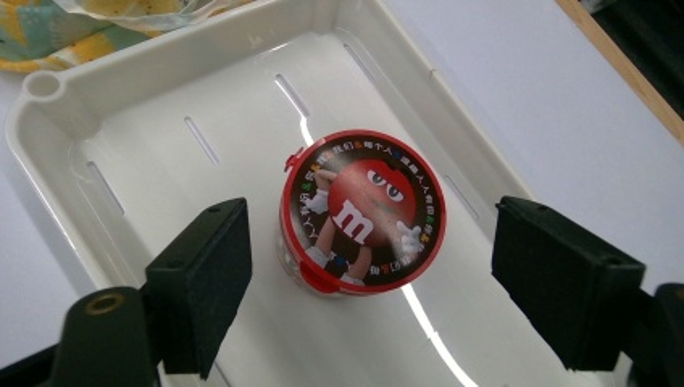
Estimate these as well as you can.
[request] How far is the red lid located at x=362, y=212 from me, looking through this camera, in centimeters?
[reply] 12.9 centimeters
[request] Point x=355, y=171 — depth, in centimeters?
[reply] 13.4 centimeters
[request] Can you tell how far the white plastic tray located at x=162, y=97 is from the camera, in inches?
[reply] 8.1 inches
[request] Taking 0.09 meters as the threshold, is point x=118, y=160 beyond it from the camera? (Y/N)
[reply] Y
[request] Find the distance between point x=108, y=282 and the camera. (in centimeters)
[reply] 14.2 centimeters
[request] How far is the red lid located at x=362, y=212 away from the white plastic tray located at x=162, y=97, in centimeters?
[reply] 15.1 centimeters
